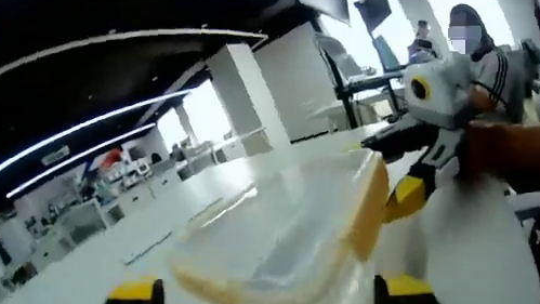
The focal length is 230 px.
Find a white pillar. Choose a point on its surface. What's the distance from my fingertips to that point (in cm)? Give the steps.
Where the fingertips would meet: at (262, 262), depth ≈ 12.4 cm
White pillar: at (241, 88), depth ≈ 429.4 cm
Forward = object depth − fingertip depth = 429.4 − 12.4 = 417.0 cm
Right of the fingertips ≈ -48.6 cm
Down from the fingertips ≈ -176.5 cm
Straight-line distance = √(forward² + right² + down²) = √(417.0² + (-48.6)² + (-176.5)²) = 455.4 cm
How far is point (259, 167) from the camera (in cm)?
79.9
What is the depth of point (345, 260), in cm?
10.6
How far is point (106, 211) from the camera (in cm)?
197.6
